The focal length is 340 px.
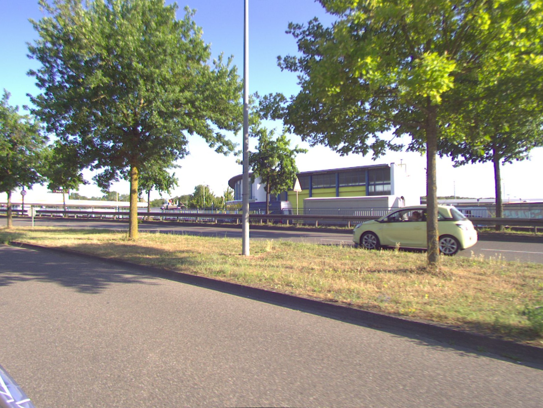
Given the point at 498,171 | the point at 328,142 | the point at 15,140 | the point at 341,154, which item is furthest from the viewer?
the point at 15,140

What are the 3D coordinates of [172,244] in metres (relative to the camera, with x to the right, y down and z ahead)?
(-3.63, 1.44, 12.35)

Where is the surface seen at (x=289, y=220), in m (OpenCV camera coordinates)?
(1.09, 0.97, 20.40)

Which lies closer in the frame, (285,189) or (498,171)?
(498,171)

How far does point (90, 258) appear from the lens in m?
9.32

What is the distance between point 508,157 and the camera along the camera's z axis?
1433cm

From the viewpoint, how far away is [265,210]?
2210cm

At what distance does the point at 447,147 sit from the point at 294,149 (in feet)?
28.8

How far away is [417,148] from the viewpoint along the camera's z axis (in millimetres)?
8198

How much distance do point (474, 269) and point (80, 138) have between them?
1477 centimetres

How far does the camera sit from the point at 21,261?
30.9ft

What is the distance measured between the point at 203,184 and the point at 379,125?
1797 inches

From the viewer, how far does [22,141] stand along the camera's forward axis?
66.8ft

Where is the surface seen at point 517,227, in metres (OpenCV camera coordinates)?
(6.32, 0.59, 8.84)

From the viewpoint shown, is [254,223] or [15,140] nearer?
[15,140]

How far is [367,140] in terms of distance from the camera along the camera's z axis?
23.5 feet

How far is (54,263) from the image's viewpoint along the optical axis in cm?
911

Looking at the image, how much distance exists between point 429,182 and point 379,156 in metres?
1.15

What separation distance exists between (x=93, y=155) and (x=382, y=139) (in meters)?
11.5

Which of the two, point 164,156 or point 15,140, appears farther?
point 15,140

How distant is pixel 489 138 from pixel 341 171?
26.9 m

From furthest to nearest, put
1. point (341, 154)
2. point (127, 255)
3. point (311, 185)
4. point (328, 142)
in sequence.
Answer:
point (311, 185)
point (127, 255)
point (328, 142)
point (341, 154)

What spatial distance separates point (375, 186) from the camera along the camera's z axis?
3257cm
